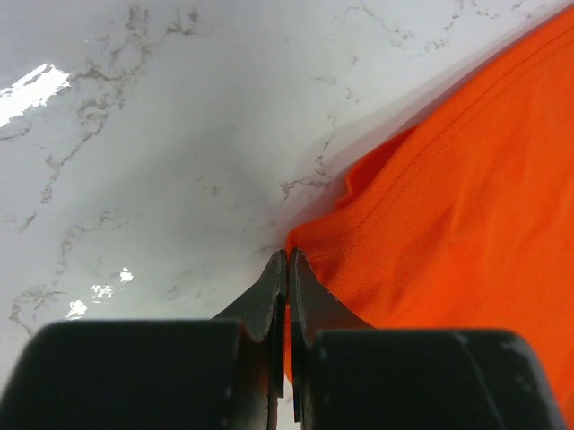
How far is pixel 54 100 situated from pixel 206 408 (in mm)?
114

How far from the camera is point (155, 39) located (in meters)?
0.11

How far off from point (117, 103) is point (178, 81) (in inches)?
0.82

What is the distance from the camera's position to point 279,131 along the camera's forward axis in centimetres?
13.9

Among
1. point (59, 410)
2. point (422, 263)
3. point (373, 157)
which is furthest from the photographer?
point (422, 263)

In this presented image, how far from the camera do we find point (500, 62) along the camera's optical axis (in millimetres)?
168

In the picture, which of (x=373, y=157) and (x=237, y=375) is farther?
(x=373, y=157)

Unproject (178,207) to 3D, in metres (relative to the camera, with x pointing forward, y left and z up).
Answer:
(0.134, 0.043, 0.004)

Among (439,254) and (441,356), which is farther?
(439,254)

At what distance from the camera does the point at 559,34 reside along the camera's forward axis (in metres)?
0.18

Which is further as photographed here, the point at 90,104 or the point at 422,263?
the point at 422,263

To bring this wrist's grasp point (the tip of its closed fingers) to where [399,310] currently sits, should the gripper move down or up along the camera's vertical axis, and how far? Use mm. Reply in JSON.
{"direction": "down", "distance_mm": 31}

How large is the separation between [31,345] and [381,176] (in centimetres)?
14.4

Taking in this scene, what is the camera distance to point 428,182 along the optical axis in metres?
0.17

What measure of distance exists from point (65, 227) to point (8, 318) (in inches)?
1.53

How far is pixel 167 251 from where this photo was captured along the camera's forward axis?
0.14 meters

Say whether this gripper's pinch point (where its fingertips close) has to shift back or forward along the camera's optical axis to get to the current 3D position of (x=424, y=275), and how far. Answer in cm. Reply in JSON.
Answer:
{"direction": "forward", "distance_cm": 3.5}

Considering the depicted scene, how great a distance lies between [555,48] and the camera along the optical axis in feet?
0.59

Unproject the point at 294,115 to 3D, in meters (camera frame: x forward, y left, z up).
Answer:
(0.140, -0.001, 0.040)

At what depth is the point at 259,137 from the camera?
13.7 cm

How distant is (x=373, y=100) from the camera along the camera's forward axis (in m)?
0.15

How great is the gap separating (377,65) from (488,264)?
0.450 ft

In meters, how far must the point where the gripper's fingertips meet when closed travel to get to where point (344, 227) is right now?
0.03

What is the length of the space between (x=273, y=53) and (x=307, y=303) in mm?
91

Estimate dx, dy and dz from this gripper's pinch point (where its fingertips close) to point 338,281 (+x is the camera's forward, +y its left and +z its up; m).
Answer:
(0.016, -0.024, -0.012)

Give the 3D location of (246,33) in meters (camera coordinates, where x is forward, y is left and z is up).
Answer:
(0.122, 0.016, 0.064)

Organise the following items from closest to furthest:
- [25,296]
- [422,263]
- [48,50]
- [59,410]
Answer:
[59,410] → [48,50] → [25,296] → [422,263]
